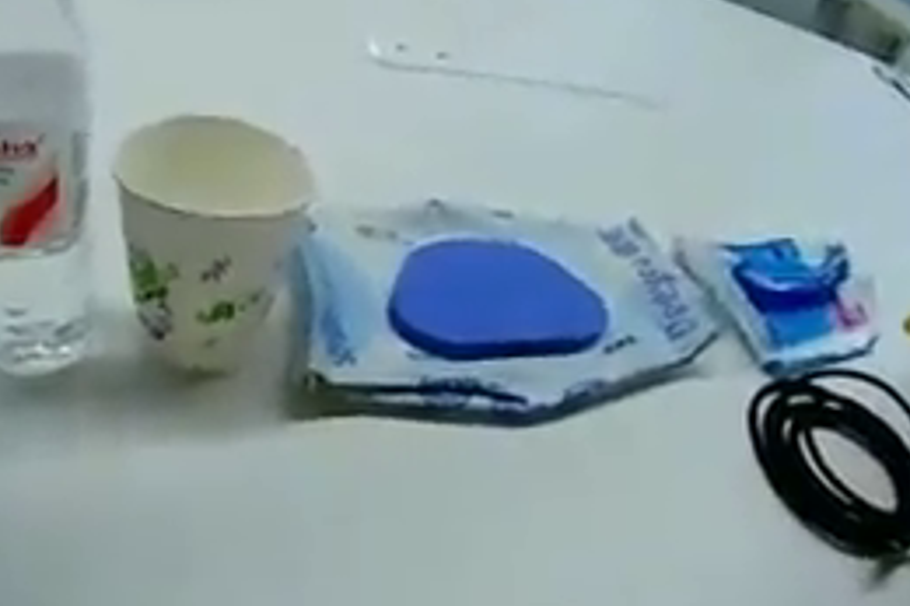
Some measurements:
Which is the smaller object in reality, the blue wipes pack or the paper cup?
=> The paper cup.
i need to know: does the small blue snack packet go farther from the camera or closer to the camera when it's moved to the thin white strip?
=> Farther.
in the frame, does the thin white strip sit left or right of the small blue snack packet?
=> Left.
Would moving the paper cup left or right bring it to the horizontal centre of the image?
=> Right.
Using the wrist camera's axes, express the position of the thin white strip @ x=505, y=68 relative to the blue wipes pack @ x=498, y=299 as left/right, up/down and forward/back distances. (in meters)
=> Right: 0.030 m, then up: 0.220 m, then forward: 0.263 m.
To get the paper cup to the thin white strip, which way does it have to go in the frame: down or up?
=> Up.
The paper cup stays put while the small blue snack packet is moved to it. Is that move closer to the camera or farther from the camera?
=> Closer.
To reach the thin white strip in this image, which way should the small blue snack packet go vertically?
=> Up.
